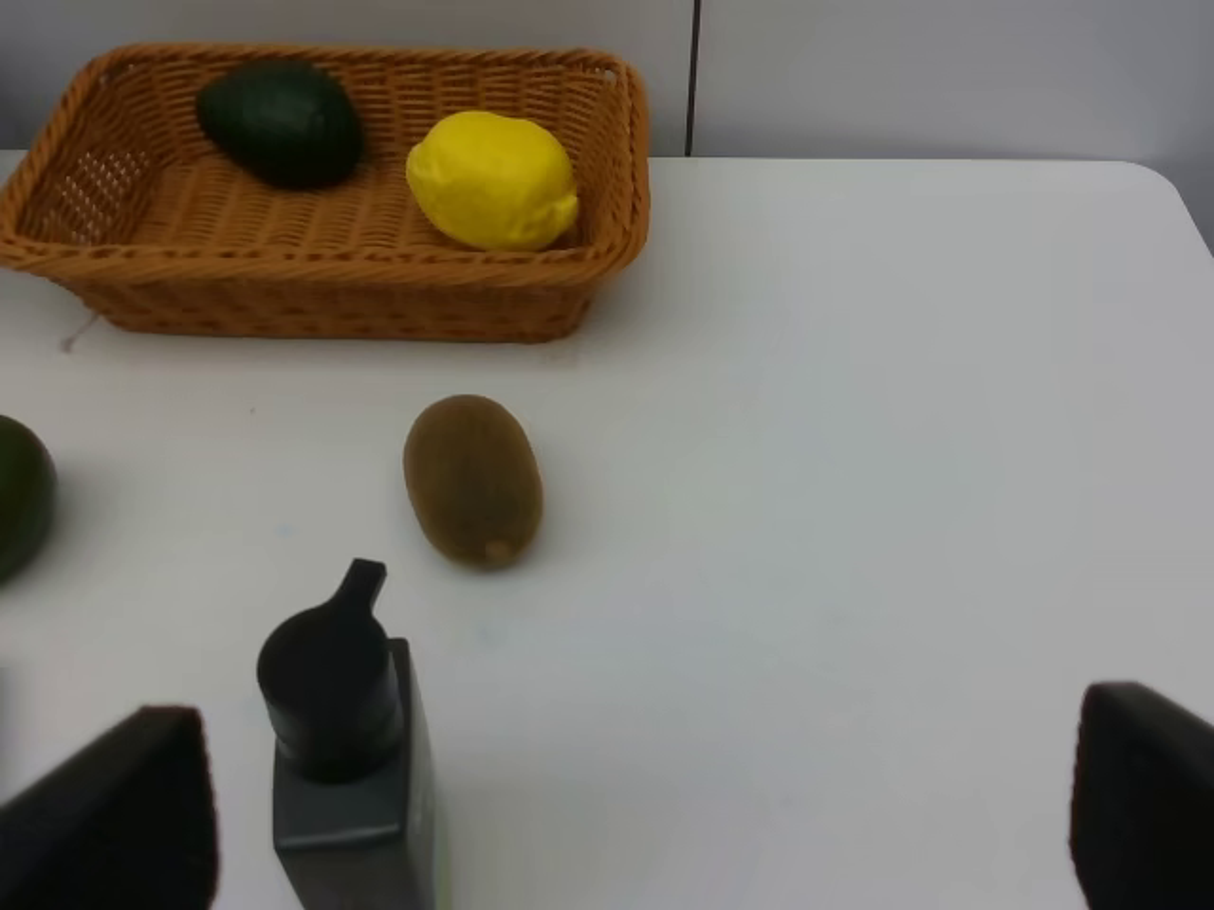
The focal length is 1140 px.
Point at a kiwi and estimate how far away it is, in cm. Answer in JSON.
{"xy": [471, 480], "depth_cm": 44.5}
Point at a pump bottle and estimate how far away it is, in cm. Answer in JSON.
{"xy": [346, 761], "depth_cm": 27.5}
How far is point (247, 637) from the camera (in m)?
0.45
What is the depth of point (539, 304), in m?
0.53
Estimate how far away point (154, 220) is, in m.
0.62
